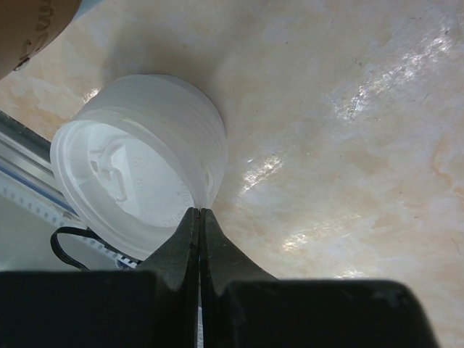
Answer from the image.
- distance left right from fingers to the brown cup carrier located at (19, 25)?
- Around 40 millimetres to the left.
